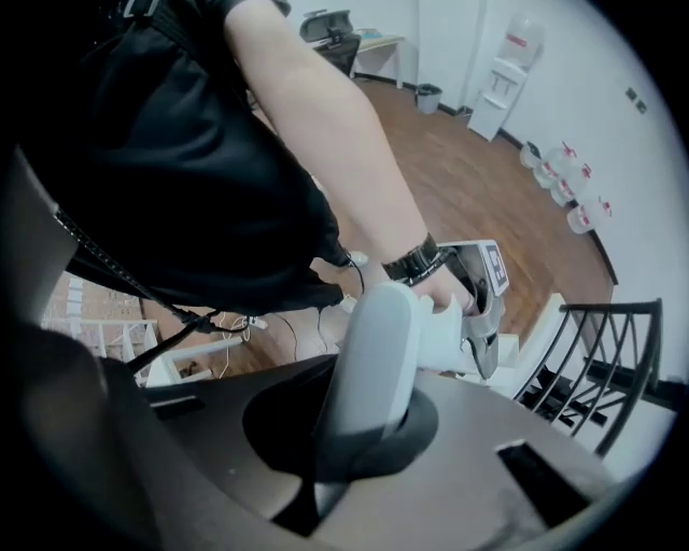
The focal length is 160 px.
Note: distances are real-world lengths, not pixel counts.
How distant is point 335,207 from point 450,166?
110.7cm

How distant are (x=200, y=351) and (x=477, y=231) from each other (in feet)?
7.454

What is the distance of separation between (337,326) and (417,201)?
1.145 m

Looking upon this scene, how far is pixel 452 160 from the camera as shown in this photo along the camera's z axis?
3.754ft

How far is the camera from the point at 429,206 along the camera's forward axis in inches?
45.02

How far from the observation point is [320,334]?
3.819 feet

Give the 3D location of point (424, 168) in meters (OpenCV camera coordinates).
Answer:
(0.699, -0.899, 1.192)

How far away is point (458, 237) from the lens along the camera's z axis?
3.489 feet

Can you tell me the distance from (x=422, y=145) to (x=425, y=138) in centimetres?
13.1

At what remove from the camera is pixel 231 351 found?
130.4 centimetres

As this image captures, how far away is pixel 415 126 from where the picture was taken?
1270 millimetres

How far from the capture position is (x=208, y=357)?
51.47 inches

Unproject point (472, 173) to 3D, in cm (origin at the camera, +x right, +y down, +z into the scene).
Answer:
(113.5, -87.0, 109.2)

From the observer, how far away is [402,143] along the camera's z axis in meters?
1.269

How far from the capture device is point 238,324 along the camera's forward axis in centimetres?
130.6

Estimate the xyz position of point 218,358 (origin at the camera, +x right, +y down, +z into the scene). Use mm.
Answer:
(-1282, 889, 1282)
